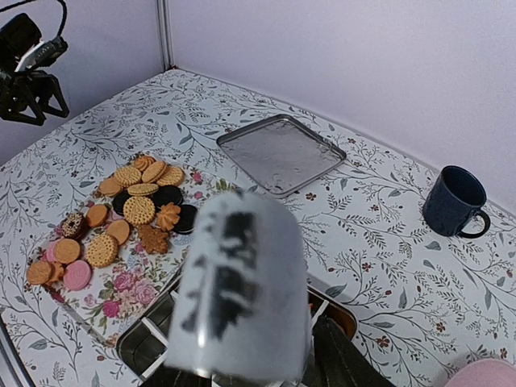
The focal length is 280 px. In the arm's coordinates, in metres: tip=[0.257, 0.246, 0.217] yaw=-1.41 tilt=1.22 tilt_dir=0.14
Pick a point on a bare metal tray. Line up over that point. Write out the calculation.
Bare metal tray: pixel (282, 155)
Going straight down, the gripper lands at: (256, 381)
Error right in the picture ≈ 0.052 m
Error up in the picture ≈ 0.365 m
Picture right, in the arm's axes = (cos(yaw), sin(yaw)) = (cos(-1.41), sin(-1.41)) = (0.160, -0.987)
Picture up, in the arm's axes = (-sin(yaw), cos(yaw)) = (0.987, 0.160)
Move = error right × picture right + error up × picture up = 0.052 × (0.160, -0.987) + 0.365 × (0.987, 0.160) = (0.369, 0.007) m
Goal = tip + move = (0.257, 0.246) + (0.369, 0.007) = (0.626, 0.253) m
Distance to move = √(0.369² + 0.007²) = 0.369 m
Lined up to begin with (within 0.02 m)? 0.369 ≥ 0.02, so no
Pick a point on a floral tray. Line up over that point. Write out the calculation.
Floral tray: pixel (121, 290)
Going straight down, the gripper lands at: (256, 381)
Error right in the picture ≈ -0.169 m
Error up in the picture ≈ 0.097 m
Picture right, in the arm's axes = (cos(yaw), sin(yaw)) = (cos(-1.41), sin(-1.41)) = (0.160, -0.987)
Picture up, in the arm's axes = (-sin(yaw), cos(yaw)) = (0.987, 0.160)
Move = error right × picture right + error up × picture up = -0.169 × (0.160, -0.987) + 0.097 × (0.987, 0.160) = (0.069, 0.182) m
Goal = tip + move = (0.257, 0.246) + (0.069, 0.182) = (0.326, 0.428) m
Distance to move = √(0.069² + 0.182²) = 0.195 m
Lined up to begin with (within 0.02 m)? 0.195 ≥ 0.02, so no
